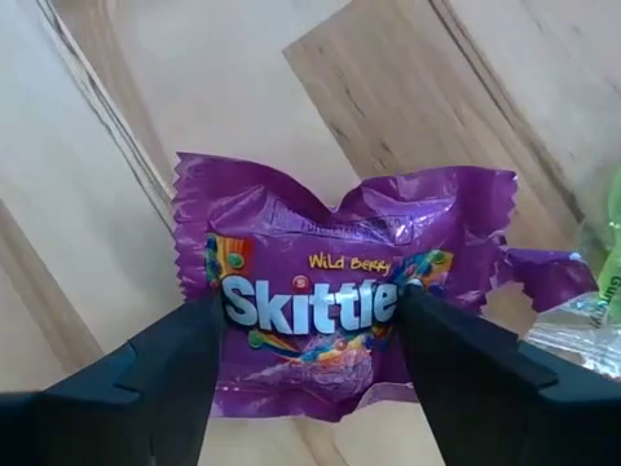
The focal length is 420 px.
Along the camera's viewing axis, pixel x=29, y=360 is 12 cm out.
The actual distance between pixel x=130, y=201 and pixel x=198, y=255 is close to 3 cm.
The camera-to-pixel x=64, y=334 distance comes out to 12 cm.
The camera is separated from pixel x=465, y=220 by 10 cm.
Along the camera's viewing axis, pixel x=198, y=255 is 10 cm out.
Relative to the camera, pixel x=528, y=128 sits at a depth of 11 cm.
